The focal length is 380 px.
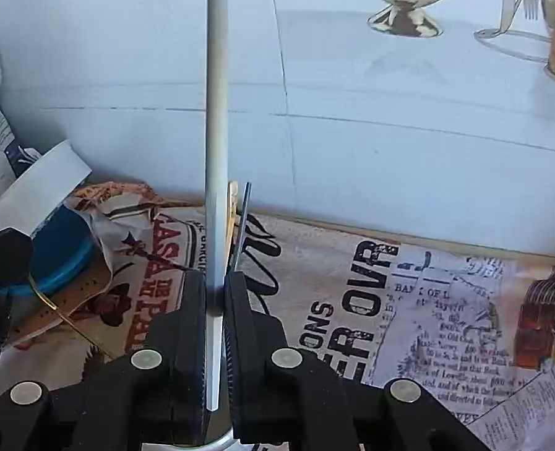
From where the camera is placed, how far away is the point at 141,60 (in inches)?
12.72

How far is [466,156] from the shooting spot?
0.998ft

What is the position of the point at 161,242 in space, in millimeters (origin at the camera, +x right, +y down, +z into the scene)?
(-144, 23, 463)

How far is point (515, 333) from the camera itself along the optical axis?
0.342 m

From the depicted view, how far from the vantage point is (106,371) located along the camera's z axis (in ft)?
0.238

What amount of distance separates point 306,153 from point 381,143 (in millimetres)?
72

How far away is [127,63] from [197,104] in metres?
0.084

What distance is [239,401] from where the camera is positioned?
0.076 metres

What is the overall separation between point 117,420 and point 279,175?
1.107 ft

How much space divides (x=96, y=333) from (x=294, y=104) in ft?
1.050

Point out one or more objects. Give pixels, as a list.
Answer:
- white chopstick [216, 78]

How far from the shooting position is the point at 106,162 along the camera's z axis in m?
0.448

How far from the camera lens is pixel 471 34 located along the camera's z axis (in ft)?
0.751

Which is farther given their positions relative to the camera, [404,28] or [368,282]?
[368,282]

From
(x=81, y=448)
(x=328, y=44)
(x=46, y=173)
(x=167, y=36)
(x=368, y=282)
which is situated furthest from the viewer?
(x=368, y=282)

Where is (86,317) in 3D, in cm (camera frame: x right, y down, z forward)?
(-21.7, 11.2, 39.6)

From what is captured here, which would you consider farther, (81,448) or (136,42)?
(136,42)

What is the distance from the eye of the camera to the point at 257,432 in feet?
0.242
